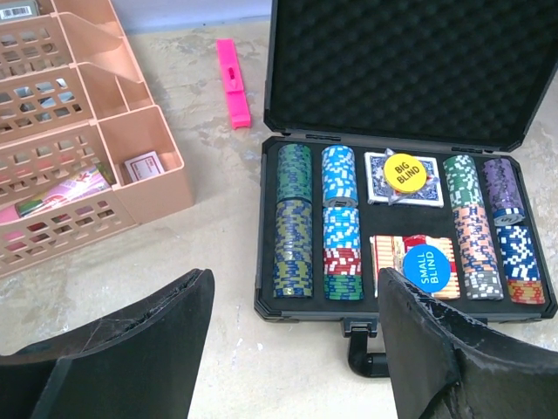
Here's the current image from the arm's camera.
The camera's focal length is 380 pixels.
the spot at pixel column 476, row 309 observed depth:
38 cm
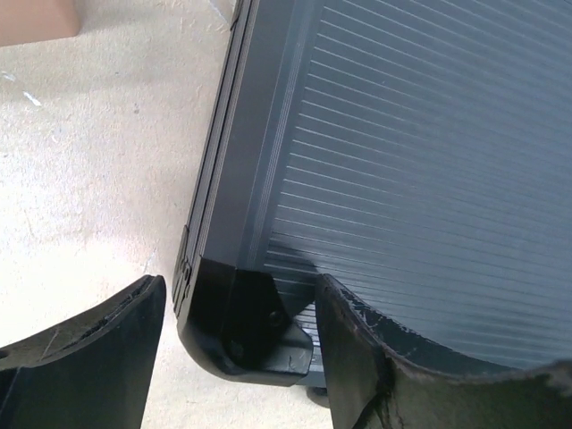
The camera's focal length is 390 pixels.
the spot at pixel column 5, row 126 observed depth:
19 cm
